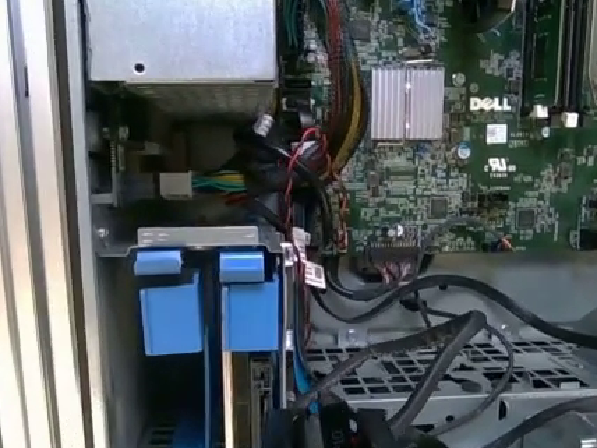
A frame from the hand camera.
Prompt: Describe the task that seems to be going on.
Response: The robot seems to be working inside an open desktop computer, perhaps to service or disassemble it.

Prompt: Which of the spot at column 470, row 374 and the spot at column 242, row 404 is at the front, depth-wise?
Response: the spot at column 242, row 404

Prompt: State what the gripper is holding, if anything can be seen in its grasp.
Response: Nothing visibly held

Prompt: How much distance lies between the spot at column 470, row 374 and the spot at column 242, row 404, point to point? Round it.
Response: 6 inches

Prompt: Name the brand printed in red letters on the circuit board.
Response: The letters are white, not red; they read DELL

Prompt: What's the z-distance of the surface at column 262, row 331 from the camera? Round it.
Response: 8 inches

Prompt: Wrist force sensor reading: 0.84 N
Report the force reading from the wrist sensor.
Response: 0.84 N

